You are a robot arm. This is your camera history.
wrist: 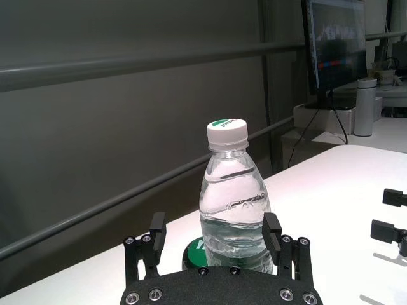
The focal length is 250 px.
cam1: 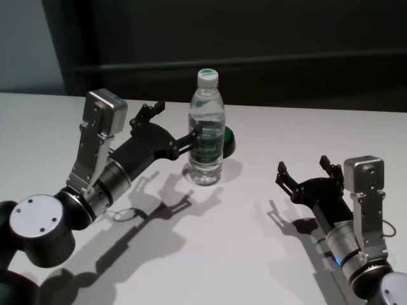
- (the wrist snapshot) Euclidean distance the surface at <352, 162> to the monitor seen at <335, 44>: 60.9 centimeters
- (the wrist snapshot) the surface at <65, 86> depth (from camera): 73.1 centimeters
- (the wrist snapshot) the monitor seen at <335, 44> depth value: 99.4 centimeters
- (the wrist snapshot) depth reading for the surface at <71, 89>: 74.3 centimeters
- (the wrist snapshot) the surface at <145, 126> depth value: 92.2 centimeters
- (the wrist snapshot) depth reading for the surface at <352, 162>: 62.8 centimeters
